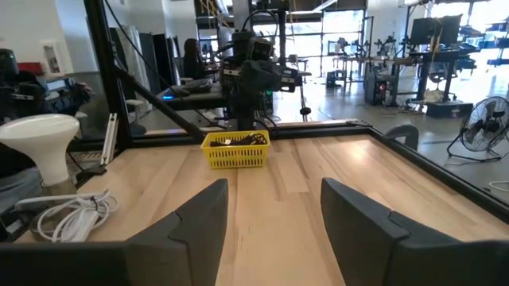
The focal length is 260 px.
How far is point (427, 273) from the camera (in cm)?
5.2
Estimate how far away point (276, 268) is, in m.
0.31
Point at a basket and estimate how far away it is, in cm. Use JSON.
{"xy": [228, 156], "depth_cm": 57.3}
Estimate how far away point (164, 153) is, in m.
0.70
